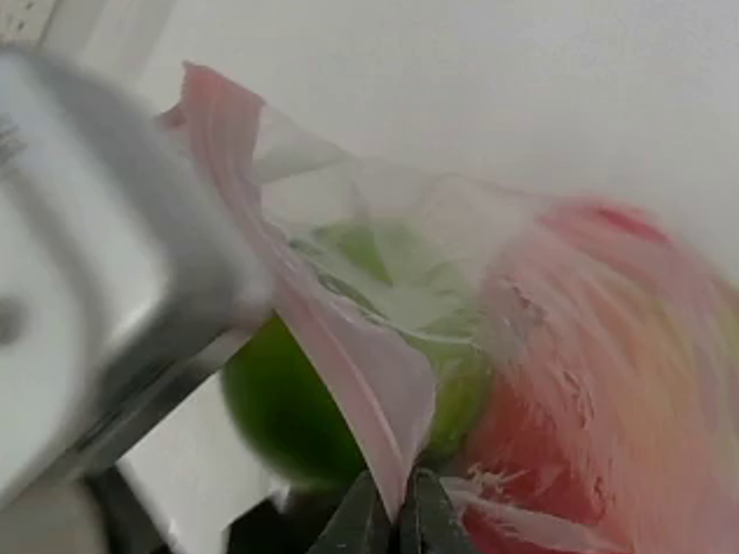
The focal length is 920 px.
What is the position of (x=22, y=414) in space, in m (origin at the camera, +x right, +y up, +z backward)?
(-0.038, -0.015, -0.102)

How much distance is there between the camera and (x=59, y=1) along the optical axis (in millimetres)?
521

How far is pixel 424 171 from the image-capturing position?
453mm

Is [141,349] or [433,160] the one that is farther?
[433,160]

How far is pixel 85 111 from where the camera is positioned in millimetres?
108

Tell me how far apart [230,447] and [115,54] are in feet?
0.72

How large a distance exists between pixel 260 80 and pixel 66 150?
0.39 meters

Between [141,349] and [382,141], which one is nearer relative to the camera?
[141,349]

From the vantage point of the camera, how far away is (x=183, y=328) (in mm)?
107

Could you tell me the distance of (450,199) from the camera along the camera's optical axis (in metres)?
0.44

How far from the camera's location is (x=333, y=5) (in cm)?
48.5

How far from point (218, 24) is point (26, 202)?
1.360 ft

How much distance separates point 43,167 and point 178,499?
0.37 m

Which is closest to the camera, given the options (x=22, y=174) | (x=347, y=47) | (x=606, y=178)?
(x=22, y=174)

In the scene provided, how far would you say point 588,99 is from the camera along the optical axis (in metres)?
0.44

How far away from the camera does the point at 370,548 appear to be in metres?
0.10

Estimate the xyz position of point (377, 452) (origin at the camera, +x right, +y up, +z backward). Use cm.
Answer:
(0.1, -2.6, -13.5)

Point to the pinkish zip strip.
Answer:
(312, 337)
